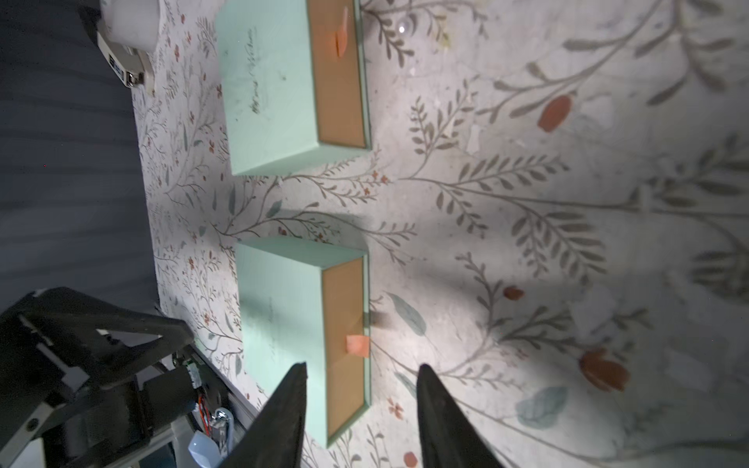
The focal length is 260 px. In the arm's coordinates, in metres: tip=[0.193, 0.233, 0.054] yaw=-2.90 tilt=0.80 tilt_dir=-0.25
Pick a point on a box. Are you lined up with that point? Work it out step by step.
Box: at (292, 65)
Going straight down, the gripper lands at: (427, 332)
Gap right in the picture ≈ -0.048 m
Gap up in the picture ≈ 0.116 m
Picture right, in the arm's axes = (cos(yaw), sin(yaw)) = (cos(-2.90), sin(-2.90)) = (-0.971, -0.239)
Picture up, in the arm's axes = (-sin(yaw), cos(yaw)) = (0.239, -0.971)
Move = gap right × picture right + gap up × picture up = -0.048 × (-0.971, -0.239) + 0.116 × (0.239, -0.971) = (0.074, -0.101) m
New position = tip + move = (0.193, 0.233) + (0.074, -0.101) = (0.267, 0.132) m
Length of the move = √(0.074² + (-0.101)²) = 0.125 m
Lined up (within 0.02 m)? 0.125 ≥ 0.02, so no
